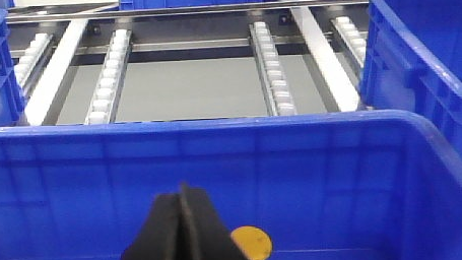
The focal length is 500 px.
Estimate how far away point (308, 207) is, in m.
0.49
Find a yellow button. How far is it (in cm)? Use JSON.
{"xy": [253, 241], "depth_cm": 43.5}
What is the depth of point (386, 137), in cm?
44.9
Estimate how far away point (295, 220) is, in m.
0.50
